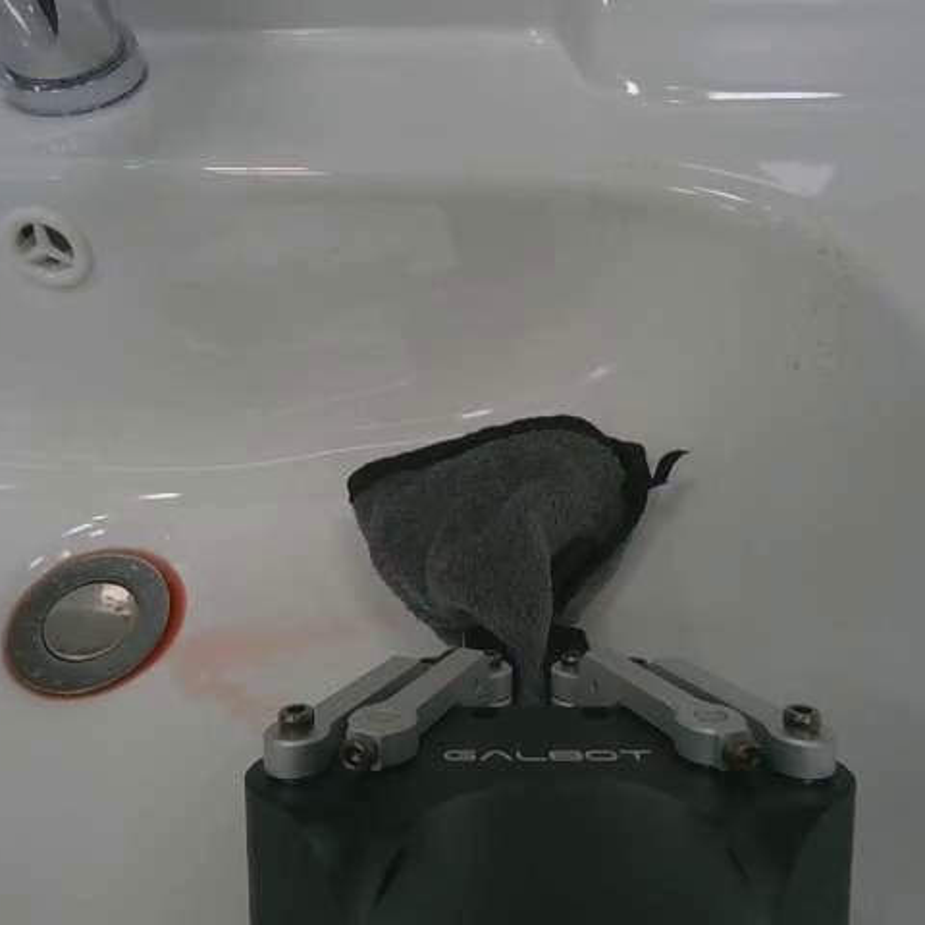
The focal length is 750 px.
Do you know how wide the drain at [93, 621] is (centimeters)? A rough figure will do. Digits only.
6
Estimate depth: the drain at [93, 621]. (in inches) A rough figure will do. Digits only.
11
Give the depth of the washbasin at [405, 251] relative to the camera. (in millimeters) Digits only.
245
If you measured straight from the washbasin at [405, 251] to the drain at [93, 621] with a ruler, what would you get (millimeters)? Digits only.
179
